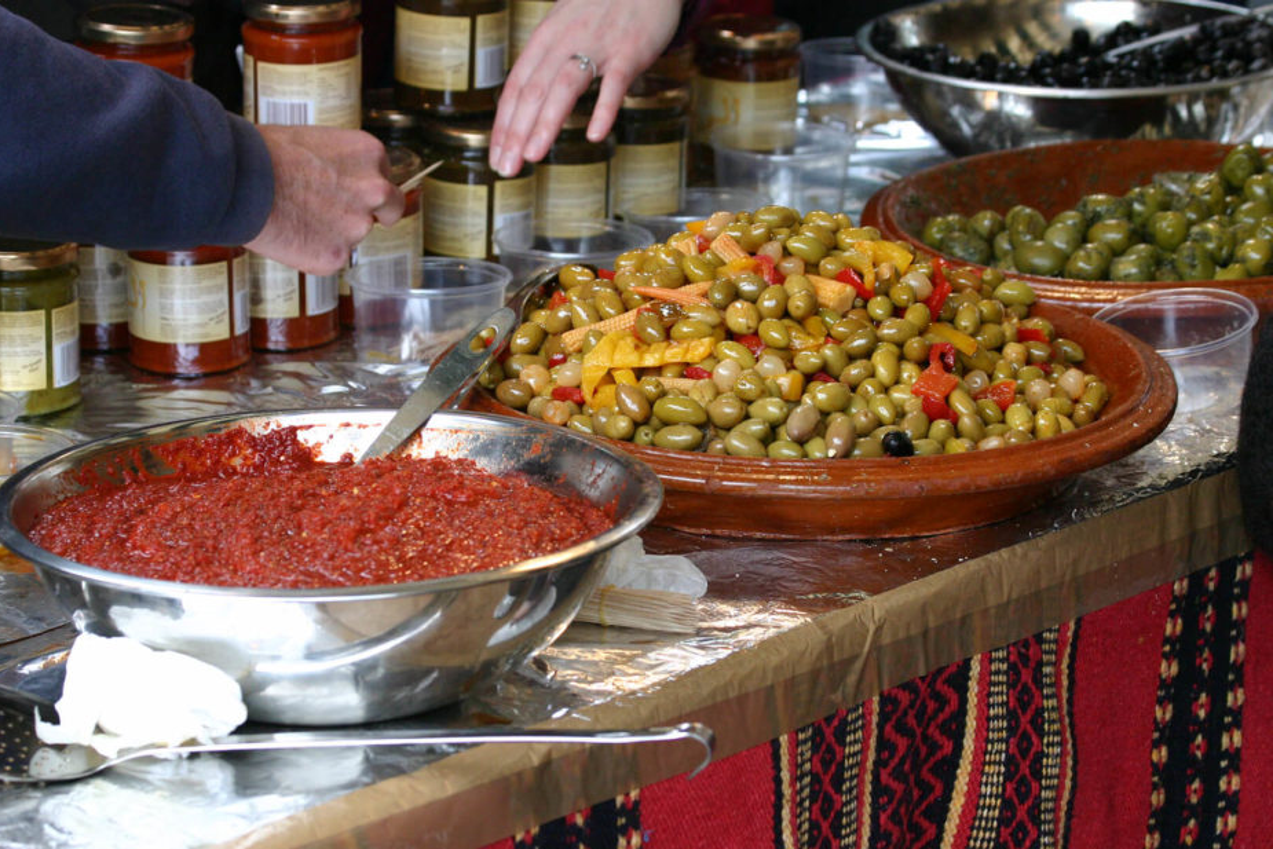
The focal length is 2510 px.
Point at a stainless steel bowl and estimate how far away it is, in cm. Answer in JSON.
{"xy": [343, 624], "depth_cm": 122.2}
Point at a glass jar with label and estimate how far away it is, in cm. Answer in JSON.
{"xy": [29, 321], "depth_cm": 167.7}
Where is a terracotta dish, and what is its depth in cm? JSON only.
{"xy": [914, 479], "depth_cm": 152.5}
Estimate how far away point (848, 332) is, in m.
1.646
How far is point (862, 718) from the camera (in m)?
1.498
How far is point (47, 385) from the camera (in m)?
1.711
